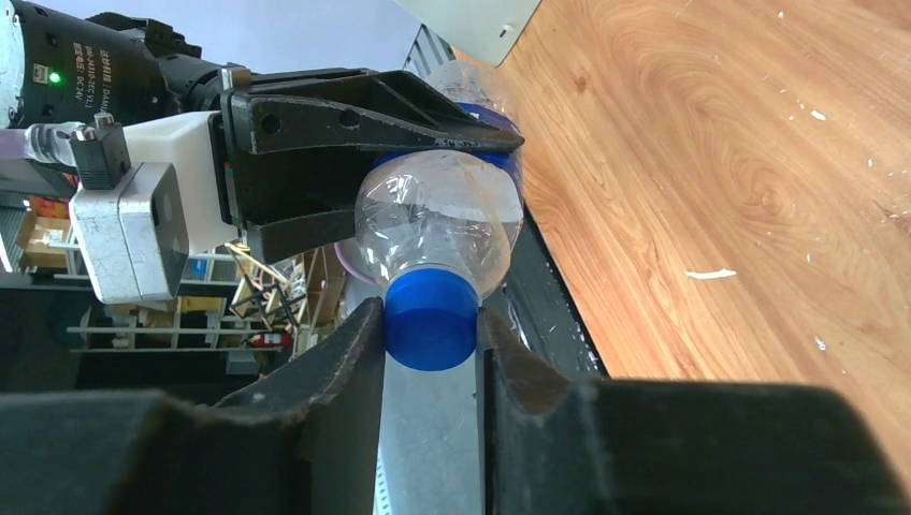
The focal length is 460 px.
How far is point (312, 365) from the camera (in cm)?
9.2
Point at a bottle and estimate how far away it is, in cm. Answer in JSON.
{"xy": [437, 208], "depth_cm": 17.2}
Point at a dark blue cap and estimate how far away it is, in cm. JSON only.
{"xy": [431, 297], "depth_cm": 13.5}
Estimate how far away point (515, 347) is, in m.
0.103
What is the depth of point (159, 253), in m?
0.155
